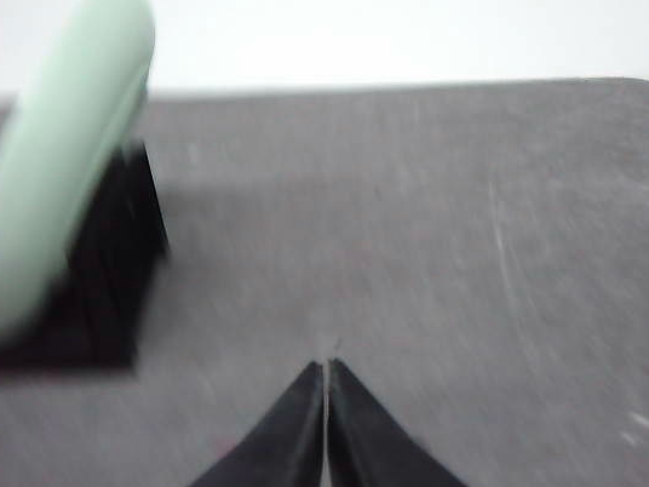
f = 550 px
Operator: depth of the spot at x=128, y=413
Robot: 270 millimetres
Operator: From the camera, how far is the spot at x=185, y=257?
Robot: 388 millimetres
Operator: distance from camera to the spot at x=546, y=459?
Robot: 239 millimetres
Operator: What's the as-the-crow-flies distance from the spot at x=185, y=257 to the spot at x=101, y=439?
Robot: 154 millimetres
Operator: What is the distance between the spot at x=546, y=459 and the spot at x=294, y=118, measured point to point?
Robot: 473 millimetres
